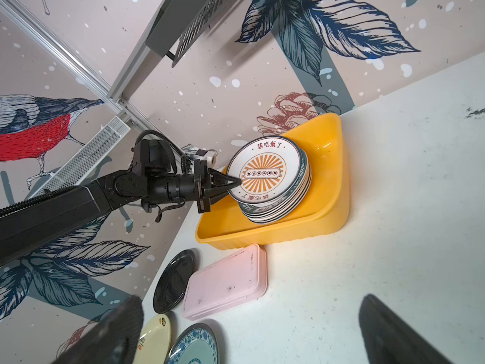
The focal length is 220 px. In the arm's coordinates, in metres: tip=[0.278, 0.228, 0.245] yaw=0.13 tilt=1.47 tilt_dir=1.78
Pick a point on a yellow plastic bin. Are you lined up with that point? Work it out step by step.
Yellow plastic bin: at (319, 216)
Going straight down, the gripper lands: below the image
Offset right in the image ≈ 0.001 m
Offset up in the image ≈ 0.176 m
Image right, in the arm's axes = (cos(yaw), sin(yaw)) = (cos(0.13), sin(0.13)) = (0.992, 0.130)
Image up, in the arm's axes = (-sin(yaw), cos(yaw)) = (-0.130, 0.992)
Move = offset right × image right + offset up × image up = 0.001 × (0.992, 0.130) + 0.176 × (-0.130, 0.992) = (-0.022, 0.175) m
Goal = tip + move = (0.278, 0.228) + (-0.022, 0.175) = (0.256, 0.403) m
Length of the move = √((-0.022)² + 0.175²) = 0.176 m
Lined up (within 0.02 m)? 0.176 ≥ 0.02, so no
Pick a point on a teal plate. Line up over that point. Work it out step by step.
Teal plate: at (192, 357)
Going straight down, the gripper lands: below the image
Offset right in the image ≈ -0.312 m
Offset up in the image ≈ 0.106 m
Image right, in the arm's axes = (cos(yaw), sin(yaw)) = (cos(0.13), sin(0.13)) = (0.992, 0.130)
Image up, in the arm's axes = (-sin(yaw), cos(yaw)) = (-0.130, 0.992)
Move = offset right × image right + offset up × image up = -0.312 × (0.992, 0.130) + 0.106 × (-0.130, 0.992) = (-0.323, 0.065) m
Goal = tip + move = (0.278, 0.228) + (-0.323, 0.065) = (-0.045, 0.293) m
Length of the move = √((-0.323)² + 0.065²) = 0.329 m
Lined up already (within 0.02 m)? 0.329 ≥ 0.02, so no
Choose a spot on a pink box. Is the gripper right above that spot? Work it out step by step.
Pink box: at (231, 283)
Going straight down, the gripper lands: below the image
Offset right in the image ≈ -0.199 m
Offset up in the image ≈ 0.181 m
Image right, in the arm's axes = (cos(yaw), sin(yaw)) = (cos(0.13), sin(0.13)) = (0.992, 0.130)
Image up, in the arm's axes = (-sin(yaw), cos(yaw)) = (-0.130, 0.992)
Move = offset right × image right + offset up × image up = -0.199 × (0.992, 0.130) + 0.181 × (-0.130, 0.992) = (-0.221, 0.154) m
Goal = tip + move = (0.278, 0.228) + (-0.221, 0.154) = (0.057, 0.382) m
Length of the move = √((-0.221)² + 0.154²) = 0.269 m
Lined up (within 0.02 m)? 0.269 ≥ 0.02, so no
